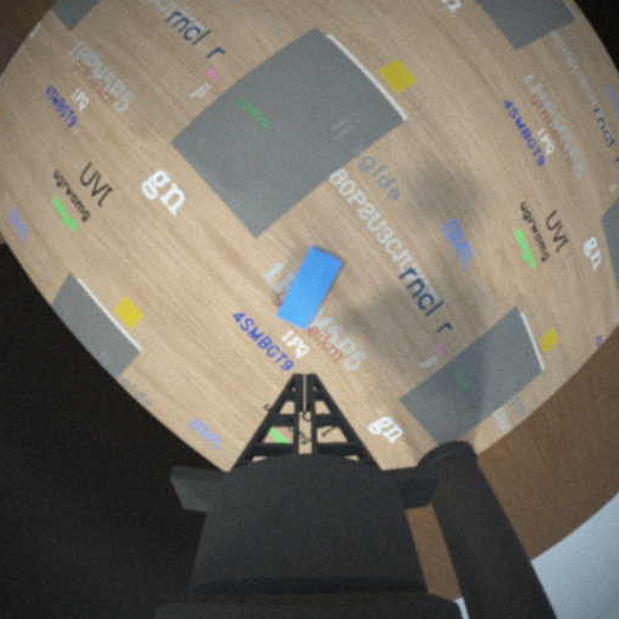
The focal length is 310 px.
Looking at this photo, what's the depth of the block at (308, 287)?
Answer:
approx. 26.0 cm
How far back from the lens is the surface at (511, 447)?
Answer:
approx. 130.2 cm
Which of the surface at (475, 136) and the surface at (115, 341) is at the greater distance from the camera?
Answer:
the surface at (115, 341)
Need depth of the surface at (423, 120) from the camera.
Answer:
approx. 23.0 cm
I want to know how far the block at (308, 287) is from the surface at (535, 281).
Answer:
approx. 25.7 cm
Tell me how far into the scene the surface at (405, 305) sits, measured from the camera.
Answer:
approx. 29.0 cm
